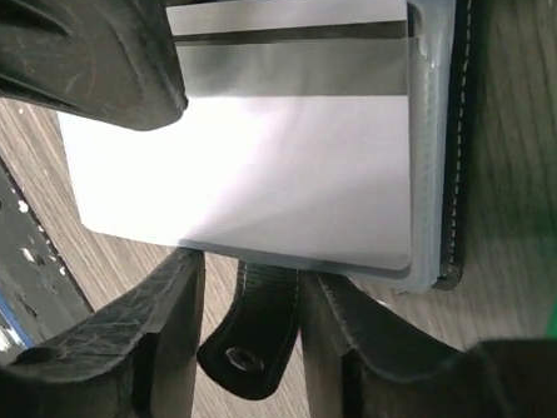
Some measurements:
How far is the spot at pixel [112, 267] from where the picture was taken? 7.9 inches
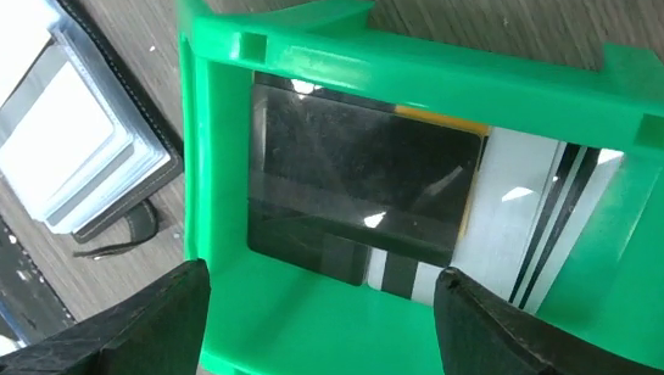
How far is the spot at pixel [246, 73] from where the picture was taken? 7.6 inches
